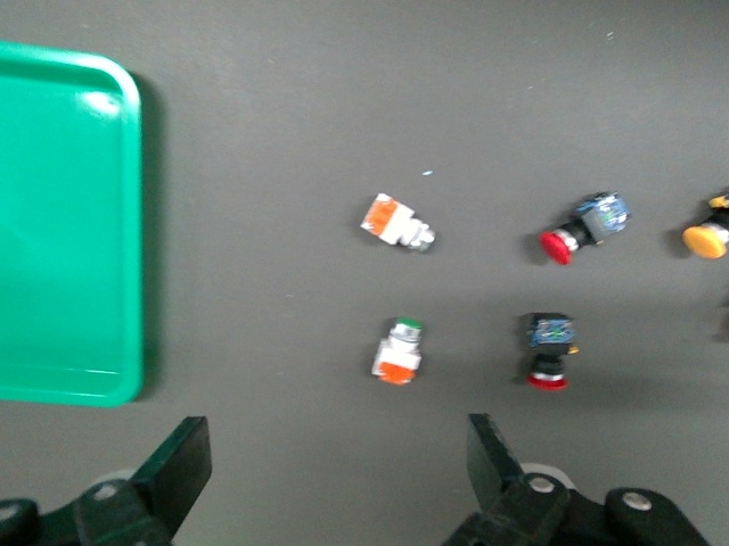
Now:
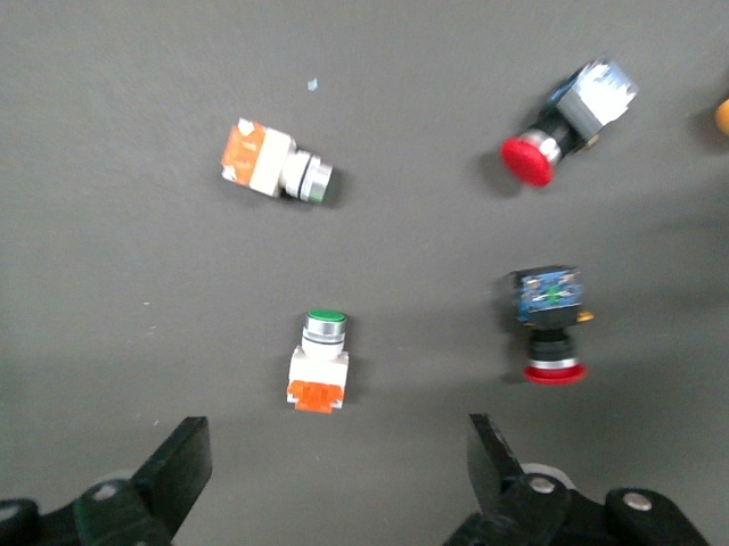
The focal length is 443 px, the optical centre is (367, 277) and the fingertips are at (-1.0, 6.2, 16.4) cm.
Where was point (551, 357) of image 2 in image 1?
[547, 372]
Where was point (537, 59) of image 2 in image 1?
[573, 180]
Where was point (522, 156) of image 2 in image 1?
[553, 244]
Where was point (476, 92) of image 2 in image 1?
[531, 194]
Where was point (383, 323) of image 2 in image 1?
[443, 332]
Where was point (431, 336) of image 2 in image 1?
[471, 345]
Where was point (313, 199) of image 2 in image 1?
[417, 249]
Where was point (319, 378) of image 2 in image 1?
[398, 362]
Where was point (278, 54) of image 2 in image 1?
[408, 149]
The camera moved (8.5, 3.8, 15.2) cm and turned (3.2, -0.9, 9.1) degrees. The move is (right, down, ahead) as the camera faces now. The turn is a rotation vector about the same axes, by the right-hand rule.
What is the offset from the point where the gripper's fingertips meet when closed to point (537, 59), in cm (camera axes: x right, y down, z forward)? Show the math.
Same point in image 1: (573, 180)
Lens distortion: small
Corrected for the turn = (573, 180) rotated by (-3.2, 0.9, -9.1) degrees = (563, 173)
Parallax in y = 173 - 59 = 114 px
Pixels from centre = 173 - 277 = -104 px
Depth = (focal length · move down - pixels from centre · move ahead) / parallax = (443 · 3.8 - (-104) · 15.2) / 114 = (1683.4 - (-1580.8)) / 114 = 3264.2 / 114 = 28.6 cm
Right of the camera ≈ 11.0 cm
Down from the camera ≈ -14.3 cm
Offset = (right, down, depth) - fingertips = (11.0, -14.3, 28.6) - (-1.0, 6.2, 16.4) = (12.0, -20.5, 12.2) cm
Between the fingers? no
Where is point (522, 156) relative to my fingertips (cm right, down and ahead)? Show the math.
Same point in image 1: (553, 244)
Lens distortion: small
Corrected for the turn = (553, 244) rotated by (-3.2, 0.9, -9.1) degrees = (555, 239)
Parallax in y = 239 - 156 = 83 px
Pixels from centre = 239 - 277 = -38 px
Depth = (focal length · move down - pixels from centre · move ahead) / parallax = (443 · 3.8 - (-38) · 15.2) / 83 = (1683.4 - (-577.6)) / 83 = 2261 / 83 = 27.2 cm
Right of the camera = (x - centre x) · depth / focal length = (522 - 367) · 27.2 / 443 = 9.5 cm
Down from the camera = (y - centre y) · depth / focal length = (156 - 277) · 27.2 / 443 = -7.4 cm
Offset = (right, down, depth) - fingertips = (9.5, -7.4, 27.2) - (-1.0, 6.2, 16.4) = (10.5, -13.6, 10.8) cm
Between the fingers? no
